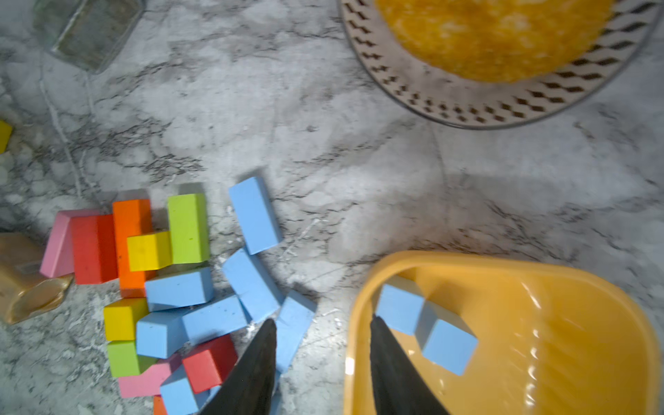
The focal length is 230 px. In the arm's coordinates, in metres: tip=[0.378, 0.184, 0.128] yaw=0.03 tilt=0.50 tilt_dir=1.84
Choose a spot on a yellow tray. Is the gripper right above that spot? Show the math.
Yellow tray: at (565, 356)
Going straight down, the gripper lands at: (342, 264)
Error right in the image ≈ 0.163 m
Error up in the image ≈ -0.052 m
Image right, in the arm's axes = (cos(yaw), sin(yaw)) = (cos(0.03), sin(0.03)) = (1.000, 0.030)
Image up, in the arm's axes = (-sin(yaw), cos(yaw)) = (-0.030, 1.000)
Move = error right * image right + error up * image up = 0.163 * (1.000, 0.030) + (-0.052) * (-0.030, 1.000) = (0.165, -0.047) m
Goal = tip + move = (0.378, 0.184) + (0.165, -0.047) = (0.543, 0.137) m
Length of the move = sqrt(0.165^2 + (-0.047)^2) = 0.172 m
Lined up (within 0.02 m)? 0.172 >= 0.02, so no
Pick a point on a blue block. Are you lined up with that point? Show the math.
Blue block: at (250, 197)
Going straight down, the gripper lands at: (342, 264)
Error right in the image ≈ -0.082 m
Error up in the image ≈ 0.056 m
Image right, in the arm's axes = (cos(yaw), sin(yaw)) = (cos(0.03), sin(0.03)) = (1.000, 0.030)
Image up, in the arm's axes = (-sin(yaw), cos(yaw)) = (-0.030, 1.000)
Move = error right * image right + error up * image up = -0.082 * (1.000, 0.030) + 0.056 * (-0.030, 1.000) = (-0.084, 0.054) m
Goal = tip + move = (0.378, 0.184) + (-0.084, 0.054) = (0.294, 0.238) m
Length of the move = sqrt((-0.084)^2 + 0.054^2) = 0.100 m
Lined up (within 0.02 m)? 0.100 >= 0.02, so no
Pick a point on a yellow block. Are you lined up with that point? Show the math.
Yellow block: at (128, 310)
Going straight down, the gripper lands at: (342, 264)
Error right in the image ≈ -0.194 m
Error up in the image ≈ -0.040 m
Image right, in the arm's axes = (cos(yaw), sin(yaw)) = (cos(0.03), sin(0.03)) = (1.000, 0.030)
Image up, in the arm's axes = (-sin(yaw), cos(yaw)) = (-0.030, 1.000)
Move = error right * image right + error up * image up = -0.194 * (1.000, 0.030) + (-0.040) * (-0.030, 1.000) = (-0.193, -0.046) m
Goal = tip + move = (0.378, 0.184) + (-0.193, -0.046) = (0.185, 0.138) m
Length of the move = sqrt((-0.193)^2 + (-0.046)^2) = 0.198 m
Lined up (within 0.02 m)? 0.198 >= 0.02, so no
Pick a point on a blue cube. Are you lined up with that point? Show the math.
Blue cube: at (402, 298)
Going straight down, the gripper lands at: (342, 264)
Error right in the image ≈ 0.047 m
Error up in the image ≈ -0.014 m
Image right, in the arm's axes = (cos(yaw), sin(yaw)) = (cos(0.03), sin(0.03)) = (1.000, 0.030)
Image up, in the arm's axes = (-sin(yaw), cos(yaw)) = (-0.030, 1.000)
Move = error right * image right + error up * image up = 0.047 * (1.000, 0.030) + (-0.014) * (-0.030, 1.000) = (0.047, -0.013) m
Goal = tip + move = (0.378, 0.184) + (0.047, -0.013) = (0.425, 0.171) m
Length of the move = sqrt(0.047^2 + (-0.013)^2) = 0.049 m
Lined up (within 0.02 m)? 0.049 >= 0.02, so no
